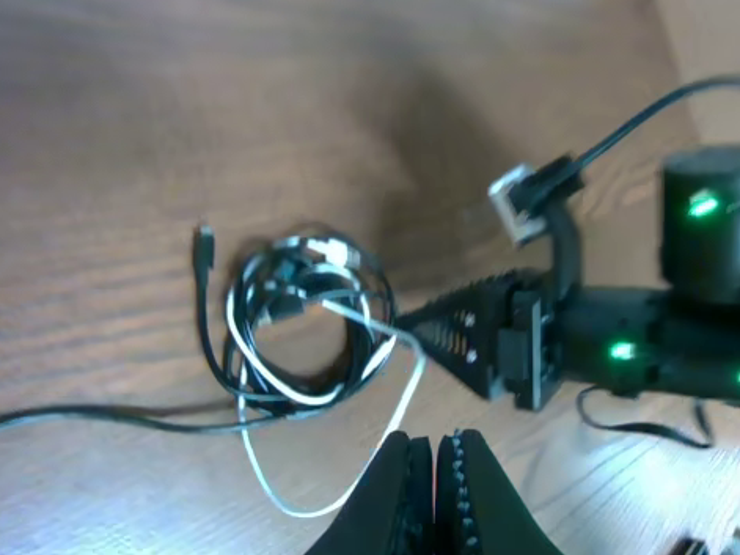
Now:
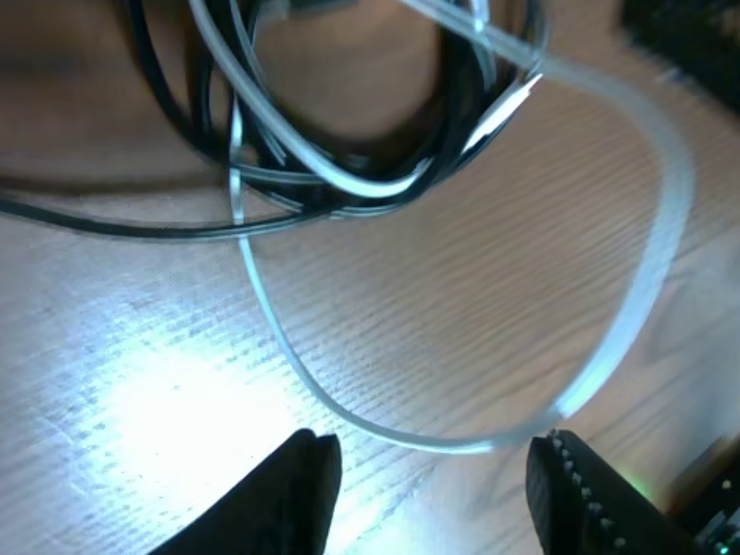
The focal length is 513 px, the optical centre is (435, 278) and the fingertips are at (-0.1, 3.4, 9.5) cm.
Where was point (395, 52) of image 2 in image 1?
[323, 332]
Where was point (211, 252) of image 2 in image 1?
[227, 442]
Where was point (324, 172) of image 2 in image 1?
[286, 391]
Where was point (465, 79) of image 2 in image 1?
[361, 342]
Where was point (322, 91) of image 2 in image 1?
[285, 354]
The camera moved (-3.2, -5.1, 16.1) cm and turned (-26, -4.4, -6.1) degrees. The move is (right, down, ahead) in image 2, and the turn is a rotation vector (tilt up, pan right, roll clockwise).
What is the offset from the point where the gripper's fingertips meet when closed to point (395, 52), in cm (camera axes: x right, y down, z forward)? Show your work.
In image 1: (323, 332)
Lens distortion: small
With the camera's turn undone = (323, 332) rotated by (26, 4.4, 6.1) degrees = (366, 82)
Parallax in y = 82 - 52 = 30 px
Pixels from centre = 82 - 278 = -196 px
Depth = (focal length × move down - pixels from centre × move ahead) / parallax = (513 × (-5.1) - (-196) × 16.1) / 30 = (-2616.3 - (-3155.6)) / 30 = 539.3 / 30 = 18.0 cm
Right of the camera = (x - centre x) × depth / focal length = (395 - 435) × 18.0 / 513 = -1.4 cm
Down from the camera = (y - centre y) × depth / focal length = (52 - 278) × 18.0 / 513 = -7.9 cm
Offset = (right, down, depth) - fingertips = (-1.4, -7.9, 18.0) - (-0.1, 3.4, 9.5) = (-1.3, -11.3, 8.5) cm
Would the fingertips close on that exact spot? no
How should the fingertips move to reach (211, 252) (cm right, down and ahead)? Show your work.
In image 1: (227, 442)
Lens distortion: small
With the camera's turn undone = (227, 442) rotated by (26, 4.4, 6.1) degrees = (274, 183)
Parallax in y = 183 - 252 = -69 px
Pixels from centre = 183 - 278 = -95 px
Depth = (focal length × move down - pixels from centre × move ahead) / parallax = (513 × (-5.1) - (-95) × 16.1) / (-69) = (-2616.3 - (-1529.5)) / (-69) = -1086.8 / (-69) = 15.8 cm
Right of the camera = (x - centre x) × depth / focal length = (211 - 435) × 15.8 / 513 = -6.9 cm
Down from the camera = (y - centre y) × depth / focal length = (252 - 278) × 15.8 / 513 = -0.8 cm
Offset = (right, down, depth) - fingertips = (-6.9, -0.8, 15.8) - (-0.1, 3.4, 9.5) = (-6.8, -4.2, 6.3) cm
Would the fingertips close on that exact spot? no
